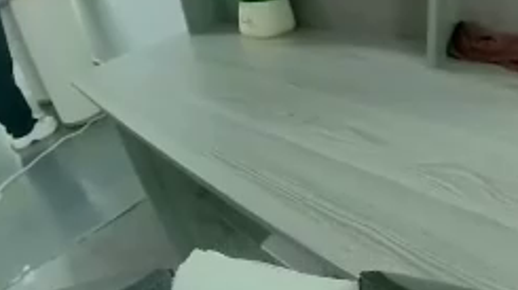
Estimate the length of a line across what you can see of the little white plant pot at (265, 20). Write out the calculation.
True size ≈ 10.9 cm
Edges: (240, 22), (293, 14)
Size in the image = √((293 - 240)² + (22 - 14)²) = 54 px
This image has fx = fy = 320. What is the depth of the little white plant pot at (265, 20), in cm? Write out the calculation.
Depth = focal length · true size / size in the image = 320 · 10.9 / 54 = 64.6 cm
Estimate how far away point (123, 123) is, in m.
0.409
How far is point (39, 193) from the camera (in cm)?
97.9
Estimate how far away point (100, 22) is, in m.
1.570
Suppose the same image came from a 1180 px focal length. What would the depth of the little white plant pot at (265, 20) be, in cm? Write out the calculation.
Depth = focal length · true size / size in the image = 1180 · 10.9 / 54 = 238.2 cm
